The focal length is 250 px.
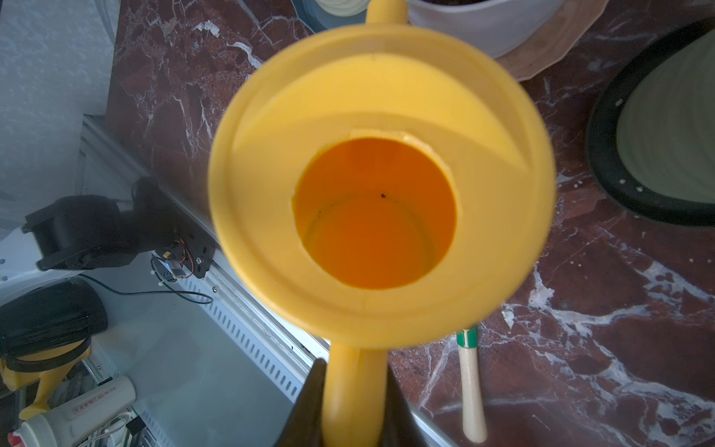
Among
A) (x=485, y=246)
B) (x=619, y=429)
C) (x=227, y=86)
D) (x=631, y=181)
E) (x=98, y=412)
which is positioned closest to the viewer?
(x=485, y=246)

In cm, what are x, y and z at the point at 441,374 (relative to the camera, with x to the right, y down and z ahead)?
(10.3, 15.5, 27.8)

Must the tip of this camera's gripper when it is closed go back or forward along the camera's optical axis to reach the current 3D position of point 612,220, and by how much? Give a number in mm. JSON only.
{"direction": "forward", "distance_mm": 110}

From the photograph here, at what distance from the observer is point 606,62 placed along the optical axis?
0.195 meters

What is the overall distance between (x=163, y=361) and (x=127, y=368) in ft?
0.506

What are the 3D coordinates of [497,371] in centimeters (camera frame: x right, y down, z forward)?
(15.1, 13.9, 25.5)

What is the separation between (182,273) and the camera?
0.429 m

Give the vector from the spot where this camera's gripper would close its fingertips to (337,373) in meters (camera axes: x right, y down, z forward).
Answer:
(-0.003, -0.018, -0.036)

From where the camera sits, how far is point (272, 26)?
30.9cm

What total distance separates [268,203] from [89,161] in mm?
698

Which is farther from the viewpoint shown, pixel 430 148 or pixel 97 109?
pixel 97 109

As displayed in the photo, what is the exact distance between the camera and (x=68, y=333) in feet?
1.732

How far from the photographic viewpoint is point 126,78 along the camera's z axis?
1.443 ft

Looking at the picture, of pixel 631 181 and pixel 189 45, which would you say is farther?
pixel 189 45

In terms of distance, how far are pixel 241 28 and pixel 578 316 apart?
47.8 centimetres

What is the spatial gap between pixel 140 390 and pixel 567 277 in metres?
0.791

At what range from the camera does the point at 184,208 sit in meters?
0.419

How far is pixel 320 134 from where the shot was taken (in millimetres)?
69

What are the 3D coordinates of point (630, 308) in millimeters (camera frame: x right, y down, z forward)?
(234, 65, 208)

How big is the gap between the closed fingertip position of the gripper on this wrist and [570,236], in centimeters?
23.2

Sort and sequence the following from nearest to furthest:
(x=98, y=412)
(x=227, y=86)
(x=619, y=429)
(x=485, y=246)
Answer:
(x=485, y=246)
(x=619, y=429)
(x=227, y=86)
(x=98, y=412)

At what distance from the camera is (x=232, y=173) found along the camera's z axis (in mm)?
68

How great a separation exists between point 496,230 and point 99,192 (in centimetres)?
72.1

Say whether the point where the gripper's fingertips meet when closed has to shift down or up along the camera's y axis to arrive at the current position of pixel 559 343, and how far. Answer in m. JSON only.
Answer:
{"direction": "down", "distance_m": 0.051}

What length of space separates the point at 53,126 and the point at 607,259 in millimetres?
873

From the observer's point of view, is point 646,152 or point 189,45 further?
point 189,45

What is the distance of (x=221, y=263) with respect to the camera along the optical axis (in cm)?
40.0
